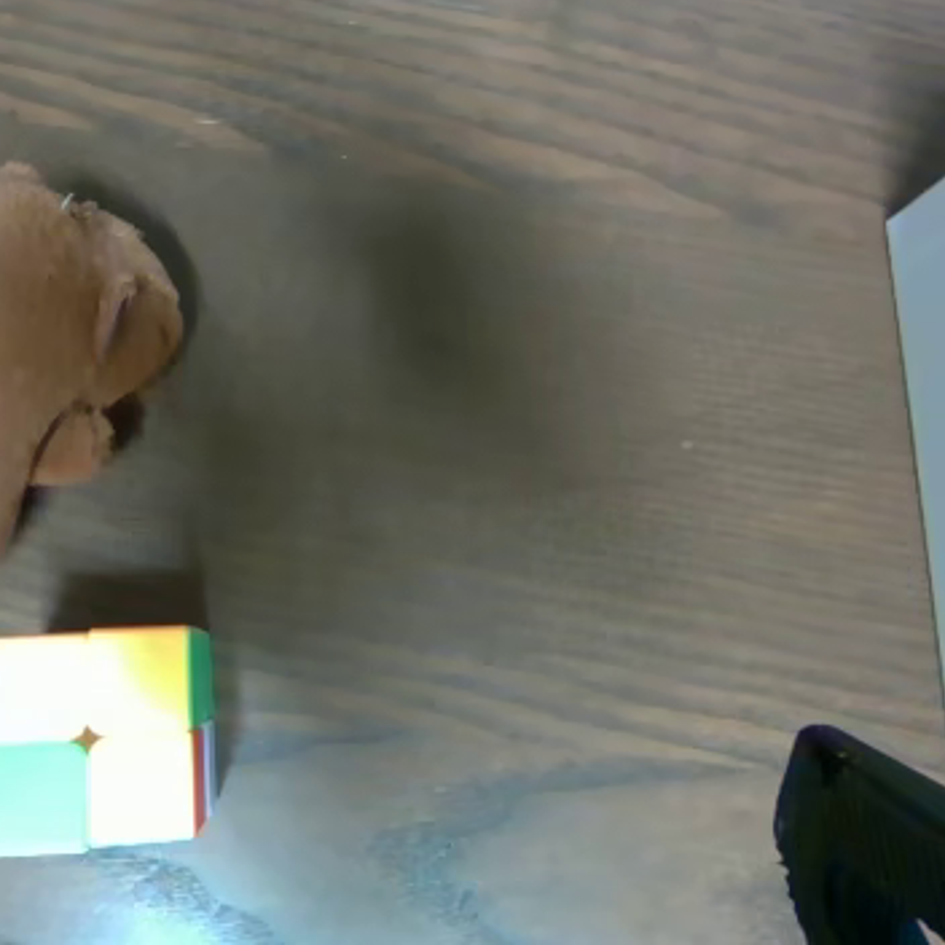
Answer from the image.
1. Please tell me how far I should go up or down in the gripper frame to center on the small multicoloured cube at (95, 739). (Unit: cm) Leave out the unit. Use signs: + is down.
7.7
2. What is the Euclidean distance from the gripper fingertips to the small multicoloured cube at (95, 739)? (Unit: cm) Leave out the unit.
13.0
